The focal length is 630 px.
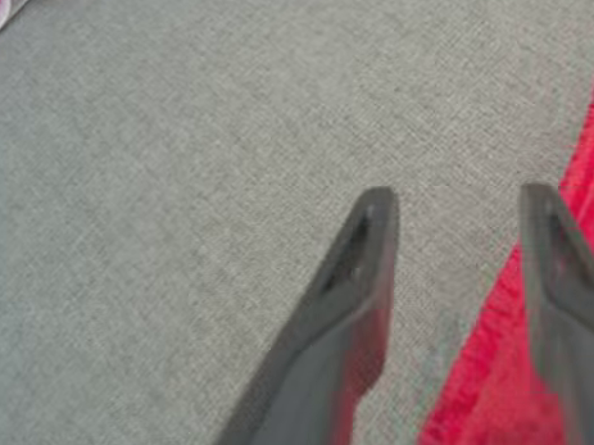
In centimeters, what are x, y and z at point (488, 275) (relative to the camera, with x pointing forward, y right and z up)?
(17.6, 5.4, -1.5)

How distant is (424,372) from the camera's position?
17.6 centimetres

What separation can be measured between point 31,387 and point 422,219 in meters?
0.143

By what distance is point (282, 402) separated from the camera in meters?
0.070

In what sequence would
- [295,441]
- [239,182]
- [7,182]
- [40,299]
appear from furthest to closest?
1. [7,182]
2. [40,299]
3. [239,182]
4. [295,441]

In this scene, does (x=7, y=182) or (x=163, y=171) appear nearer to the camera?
(x=163, y=171)

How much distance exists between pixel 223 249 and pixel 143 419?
5.6cm

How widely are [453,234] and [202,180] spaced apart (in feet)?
0.302

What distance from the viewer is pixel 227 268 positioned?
0.214 metres

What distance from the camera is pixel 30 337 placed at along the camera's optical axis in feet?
0.798

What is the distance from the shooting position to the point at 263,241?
211 mm

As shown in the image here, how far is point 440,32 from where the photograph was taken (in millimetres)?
209

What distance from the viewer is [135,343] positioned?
0.727 ft

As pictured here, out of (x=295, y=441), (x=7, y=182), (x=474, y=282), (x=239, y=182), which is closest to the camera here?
(x=295, y=441)

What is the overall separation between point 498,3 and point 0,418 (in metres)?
0.219

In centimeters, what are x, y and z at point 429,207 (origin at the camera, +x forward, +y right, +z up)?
(19.0, 4.0, 0.4)

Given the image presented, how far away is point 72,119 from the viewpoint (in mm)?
267

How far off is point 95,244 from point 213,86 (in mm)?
69

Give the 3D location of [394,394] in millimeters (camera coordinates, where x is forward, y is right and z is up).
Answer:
(178, 27, -47)

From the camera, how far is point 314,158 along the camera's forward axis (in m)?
0.213

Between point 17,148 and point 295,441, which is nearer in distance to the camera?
point 295,441

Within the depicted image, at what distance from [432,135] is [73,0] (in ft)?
0.603

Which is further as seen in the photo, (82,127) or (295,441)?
(82,127)
